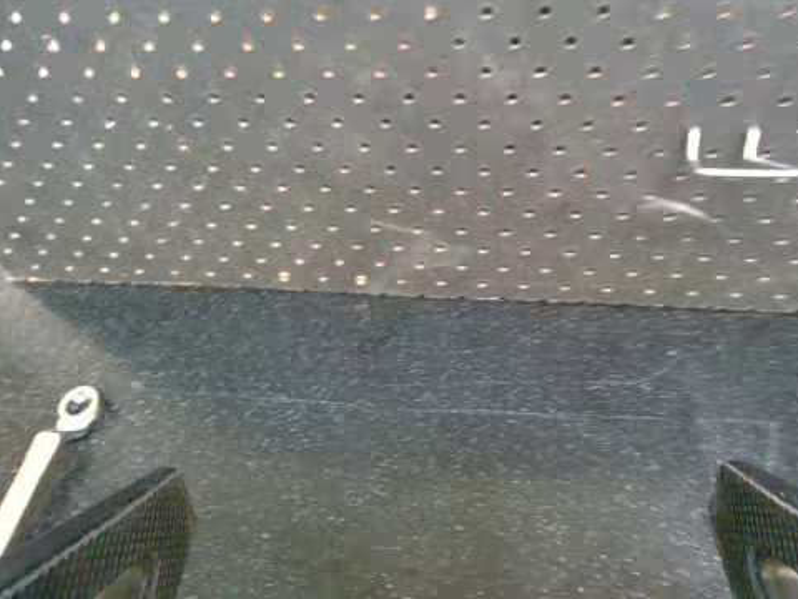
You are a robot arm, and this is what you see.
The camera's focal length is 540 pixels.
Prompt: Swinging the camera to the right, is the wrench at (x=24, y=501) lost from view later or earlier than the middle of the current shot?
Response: Earlier

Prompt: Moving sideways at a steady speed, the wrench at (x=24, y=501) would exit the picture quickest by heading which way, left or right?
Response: Left

